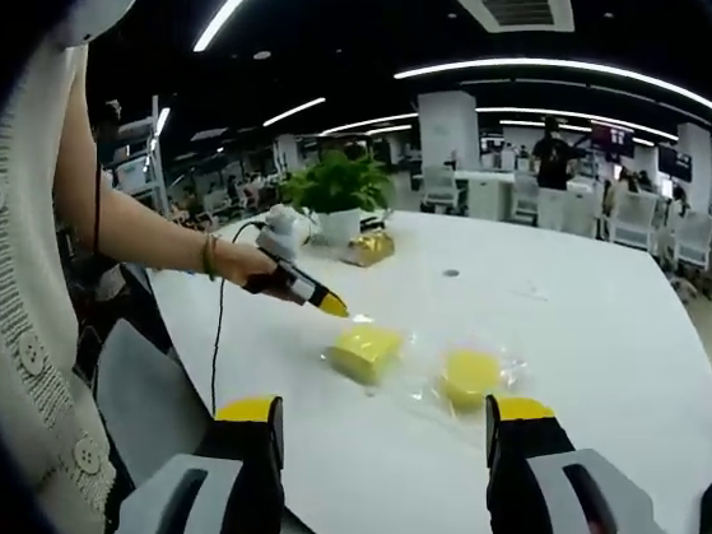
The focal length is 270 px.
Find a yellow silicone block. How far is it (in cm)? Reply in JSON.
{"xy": [363, 349], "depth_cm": 38.3}
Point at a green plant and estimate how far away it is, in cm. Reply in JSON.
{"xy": [340, 184], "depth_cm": 82.2}
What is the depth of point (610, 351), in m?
0.339
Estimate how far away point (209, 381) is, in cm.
37.9
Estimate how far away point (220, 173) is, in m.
4.457
